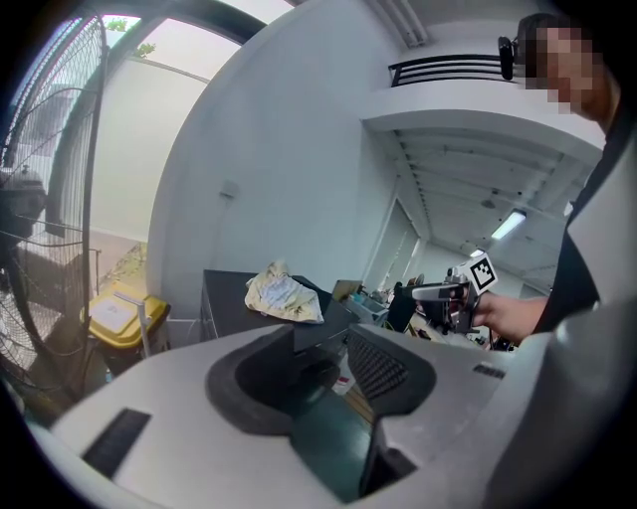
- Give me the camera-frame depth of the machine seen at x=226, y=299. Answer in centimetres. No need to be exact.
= 46
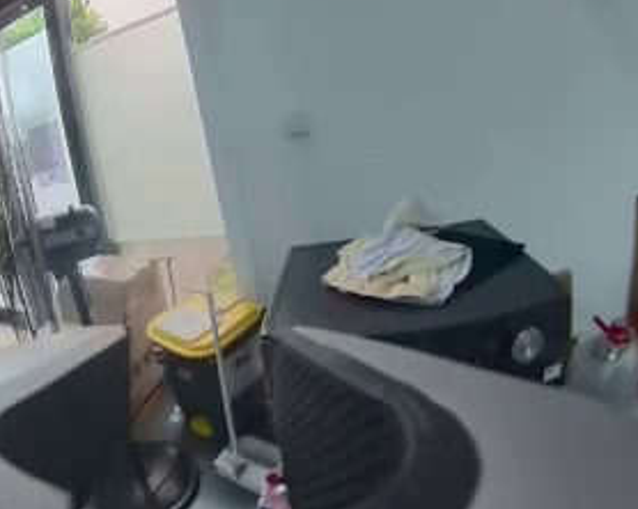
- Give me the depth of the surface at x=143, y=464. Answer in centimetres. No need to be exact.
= 124
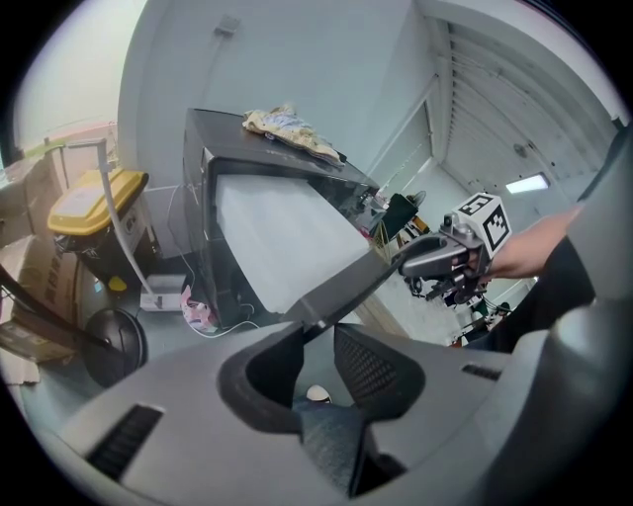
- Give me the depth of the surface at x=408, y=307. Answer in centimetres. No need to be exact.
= 212
